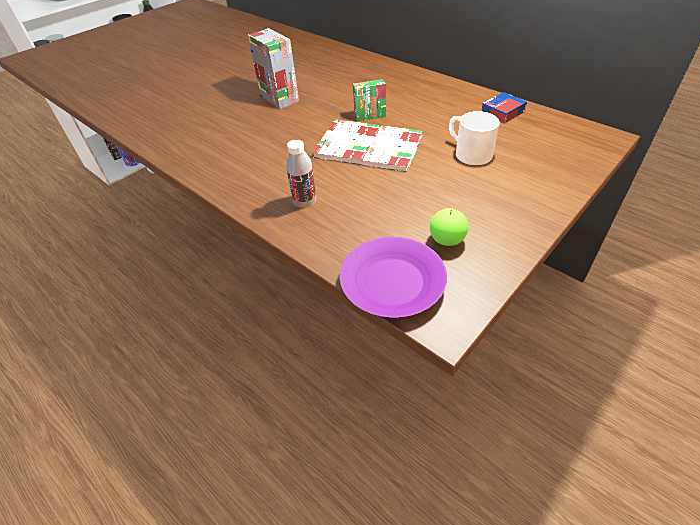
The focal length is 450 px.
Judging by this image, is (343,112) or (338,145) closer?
(338,145)

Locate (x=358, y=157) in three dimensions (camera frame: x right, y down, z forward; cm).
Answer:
(2.0, -24.0, 102.3)

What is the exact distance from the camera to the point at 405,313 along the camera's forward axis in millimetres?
711

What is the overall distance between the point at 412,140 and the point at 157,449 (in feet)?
3.610

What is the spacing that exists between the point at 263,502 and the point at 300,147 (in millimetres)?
917

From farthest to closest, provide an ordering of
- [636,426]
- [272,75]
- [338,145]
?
1. [636,426]
2. [272,75]
3. [338,145]

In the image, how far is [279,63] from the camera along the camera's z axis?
45.07 inches

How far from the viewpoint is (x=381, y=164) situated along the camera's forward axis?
3.308 feet

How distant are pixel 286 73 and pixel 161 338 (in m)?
0.972

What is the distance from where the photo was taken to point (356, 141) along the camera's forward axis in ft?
3.508

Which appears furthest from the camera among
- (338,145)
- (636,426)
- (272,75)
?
(636,426)

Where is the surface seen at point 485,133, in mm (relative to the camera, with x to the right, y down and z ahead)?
(288, -274, 943)

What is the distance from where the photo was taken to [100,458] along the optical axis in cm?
129.4

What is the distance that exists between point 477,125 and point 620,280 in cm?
98.7

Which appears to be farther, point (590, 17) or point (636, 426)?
point (636, 426)

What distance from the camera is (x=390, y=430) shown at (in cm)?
129.4

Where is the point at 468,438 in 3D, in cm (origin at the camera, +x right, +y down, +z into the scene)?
(33.4, 49.4, 126.4)

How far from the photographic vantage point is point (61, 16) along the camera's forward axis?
1.943m

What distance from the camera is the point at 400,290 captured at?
0.764m

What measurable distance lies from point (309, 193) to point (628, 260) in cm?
137.2

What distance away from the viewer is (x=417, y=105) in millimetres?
1199

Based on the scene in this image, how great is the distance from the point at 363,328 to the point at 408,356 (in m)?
0.183
